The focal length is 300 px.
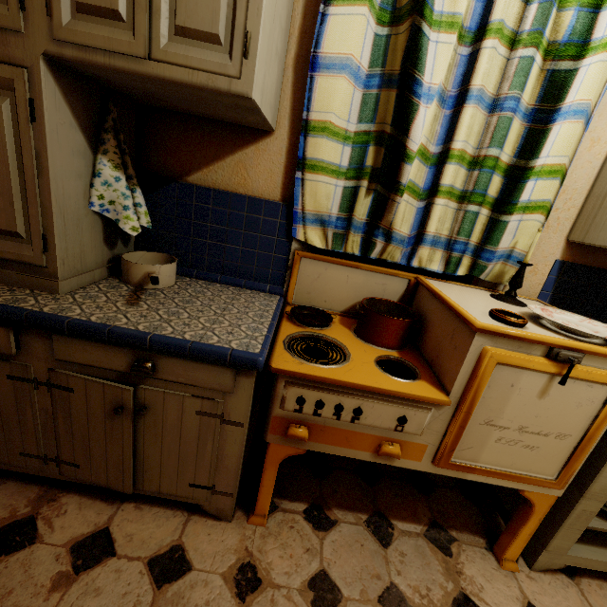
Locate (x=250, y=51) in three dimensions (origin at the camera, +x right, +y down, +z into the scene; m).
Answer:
(-0.15, -0.70, 0.84)

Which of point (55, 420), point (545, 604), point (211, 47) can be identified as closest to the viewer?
point (211, 47)

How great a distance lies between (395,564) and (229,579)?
0.66 metres

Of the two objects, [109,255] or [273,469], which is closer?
[273,469]

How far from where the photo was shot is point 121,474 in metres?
1.16

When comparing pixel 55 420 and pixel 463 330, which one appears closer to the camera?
pixel 463 330

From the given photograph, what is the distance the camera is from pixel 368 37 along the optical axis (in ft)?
3.89

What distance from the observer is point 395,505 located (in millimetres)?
1484

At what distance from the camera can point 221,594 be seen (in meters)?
1.04

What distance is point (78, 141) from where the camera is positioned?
3.46ft

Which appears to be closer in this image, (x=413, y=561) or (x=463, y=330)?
(x=463, y=330)

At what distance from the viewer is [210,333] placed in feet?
3.44

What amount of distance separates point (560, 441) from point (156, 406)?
142cm

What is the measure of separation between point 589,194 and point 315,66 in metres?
1.34

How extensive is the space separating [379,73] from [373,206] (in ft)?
1.71

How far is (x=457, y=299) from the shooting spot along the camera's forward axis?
3.95ft

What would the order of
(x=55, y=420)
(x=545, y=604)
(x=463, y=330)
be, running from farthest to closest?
(x=545, y=604) > (x=55, y=420) > (x=463, y=330)

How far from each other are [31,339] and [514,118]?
198cm

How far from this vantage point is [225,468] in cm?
116

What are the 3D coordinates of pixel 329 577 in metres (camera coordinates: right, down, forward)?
(0.10, 1.04, 1.15)

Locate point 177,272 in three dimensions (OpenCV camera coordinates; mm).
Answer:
(-635, -156, 1534)

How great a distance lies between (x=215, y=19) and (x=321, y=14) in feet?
1.79

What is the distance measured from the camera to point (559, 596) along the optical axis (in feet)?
4.08
